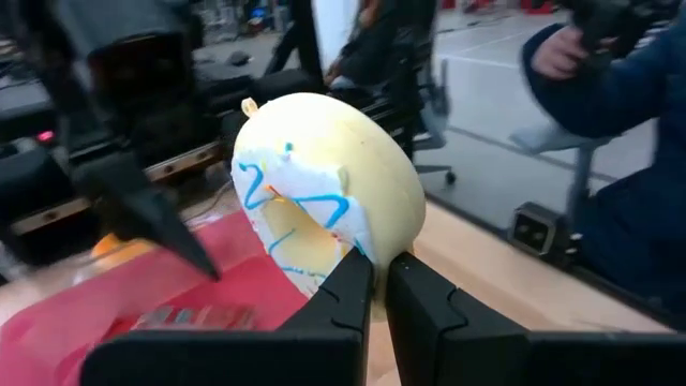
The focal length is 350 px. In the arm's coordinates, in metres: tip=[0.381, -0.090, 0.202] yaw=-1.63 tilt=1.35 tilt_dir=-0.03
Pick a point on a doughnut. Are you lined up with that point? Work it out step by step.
Doughnut: at (322, 204)
Spot straight below the gripper: (378, 256)
Error right in the image ≈ -0.013 m
Error up in the image ≈ -0.006 m, ignoring height (the point only appears above the landing spot because of the viewpoint)
Image right, in the arm's axes = (cos(yaw), sin(yaw)) = (cos(-1.63), sin(-1.63)) = (-0.059, -0.998)
Image up, in the arm's axes = (-sin(yaw), cos(yaw)) = (0.998, -0.059)
Move = error right * image right + error up * image up = -0.013 * (-0.059, -0.998) + (-0.006) * (0.998, -0.059) = (-0.005, 0.013) m
Goal = tip + move = (0.381, -0.090) + (-0.005, 0.013) = (0.376, -0.077) m
Distance to move = sqrt((-0.005)^2 + 0.013^2) = 0.014 m
Lined up (within 0.02 m)? 0.014 < 0.02, so yes
